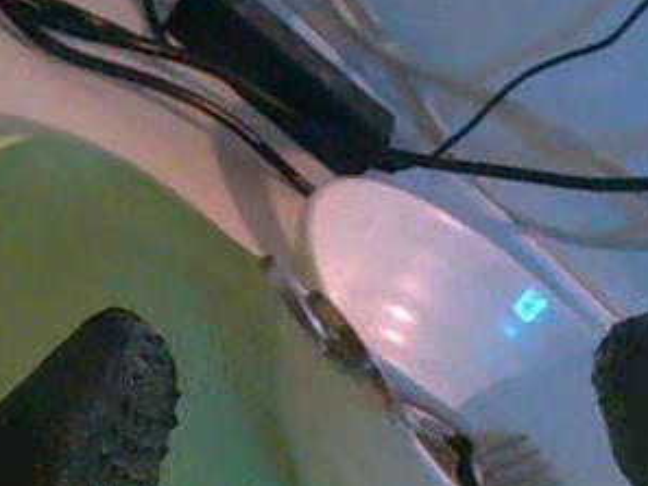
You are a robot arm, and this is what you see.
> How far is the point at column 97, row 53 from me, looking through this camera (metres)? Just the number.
0.369
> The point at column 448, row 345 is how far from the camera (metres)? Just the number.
0.282
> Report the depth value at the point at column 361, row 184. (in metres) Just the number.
0.254
